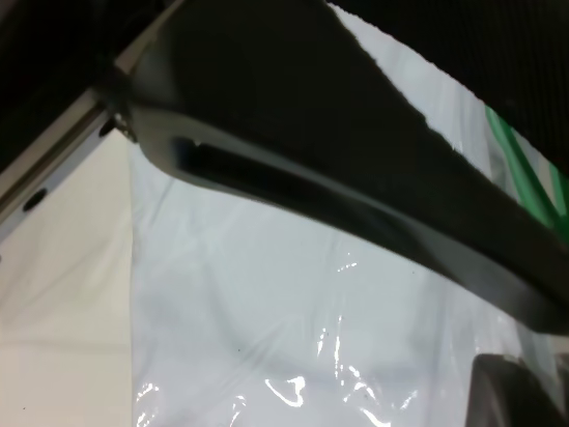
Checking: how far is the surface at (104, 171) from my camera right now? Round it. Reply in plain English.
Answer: Looks like 0.34 m.
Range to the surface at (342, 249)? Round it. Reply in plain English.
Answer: Approximately 0.22 m.
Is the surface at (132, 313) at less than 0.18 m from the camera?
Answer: No.
